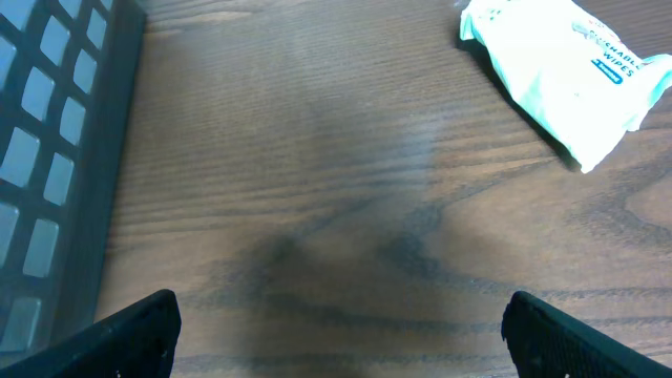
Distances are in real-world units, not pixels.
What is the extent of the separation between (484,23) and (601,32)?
0.06 metres

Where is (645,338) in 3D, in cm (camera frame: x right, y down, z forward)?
(14.1, 6.8, 15.5)

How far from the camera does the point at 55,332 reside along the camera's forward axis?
166mm

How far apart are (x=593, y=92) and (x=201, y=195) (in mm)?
227

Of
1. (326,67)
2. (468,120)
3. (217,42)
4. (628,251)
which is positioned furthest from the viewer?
(217,42)

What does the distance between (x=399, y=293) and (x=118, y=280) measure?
16.7 cm

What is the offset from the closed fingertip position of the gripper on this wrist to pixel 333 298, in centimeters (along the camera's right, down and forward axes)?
(-0.2, 2.4, 8.7)

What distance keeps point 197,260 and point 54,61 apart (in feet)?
0.43

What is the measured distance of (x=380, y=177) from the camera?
0.20 meters

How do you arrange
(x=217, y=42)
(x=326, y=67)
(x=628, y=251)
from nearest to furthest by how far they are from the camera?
(x=628, y=251) → (x=326, y=67) → (x=217, y=42)

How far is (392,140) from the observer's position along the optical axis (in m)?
0.21

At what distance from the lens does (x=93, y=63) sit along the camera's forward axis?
0.21 meters

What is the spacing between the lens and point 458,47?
0.23m

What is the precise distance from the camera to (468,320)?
169mm

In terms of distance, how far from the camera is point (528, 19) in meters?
0.20

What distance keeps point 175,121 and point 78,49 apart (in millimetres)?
67

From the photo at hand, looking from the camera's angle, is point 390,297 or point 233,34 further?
point 233,34

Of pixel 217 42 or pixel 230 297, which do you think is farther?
pixel 217 42

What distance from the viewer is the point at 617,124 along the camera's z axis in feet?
0.53

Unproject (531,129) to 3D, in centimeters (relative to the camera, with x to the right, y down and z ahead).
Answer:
(11.6, -3.6, 20.2)

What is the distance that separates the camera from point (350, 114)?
22.5 cm

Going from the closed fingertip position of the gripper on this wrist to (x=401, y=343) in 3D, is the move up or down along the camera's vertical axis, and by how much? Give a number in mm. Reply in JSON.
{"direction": "down", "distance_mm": 43}

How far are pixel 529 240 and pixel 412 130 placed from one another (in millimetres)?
91

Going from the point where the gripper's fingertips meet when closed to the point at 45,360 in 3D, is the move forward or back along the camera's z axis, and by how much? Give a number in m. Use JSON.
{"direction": "back", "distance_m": 0.034}

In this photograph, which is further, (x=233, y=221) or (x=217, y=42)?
(x=217, y=42)

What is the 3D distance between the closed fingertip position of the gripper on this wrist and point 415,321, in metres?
0.09

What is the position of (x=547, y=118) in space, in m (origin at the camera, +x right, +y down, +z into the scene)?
(0.110, -0.038, 0.178)
